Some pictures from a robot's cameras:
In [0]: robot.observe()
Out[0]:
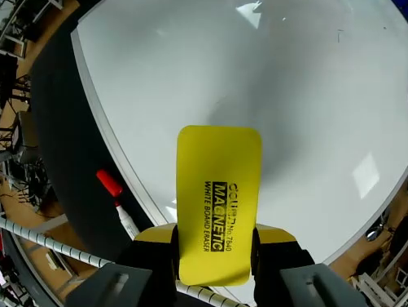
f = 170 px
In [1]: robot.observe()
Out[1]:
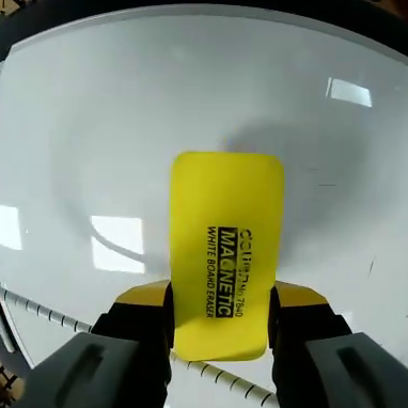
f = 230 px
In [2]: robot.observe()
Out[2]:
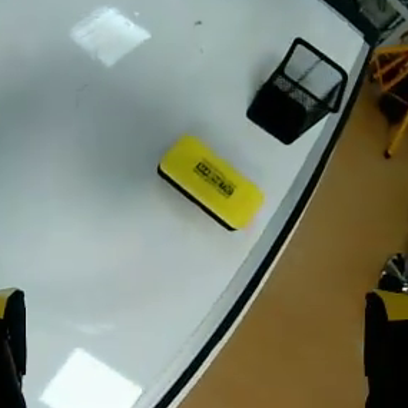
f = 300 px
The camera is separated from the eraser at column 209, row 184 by 30.6 cm.
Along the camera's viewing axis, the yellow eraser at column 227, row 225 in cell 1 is 8.7 cm out.
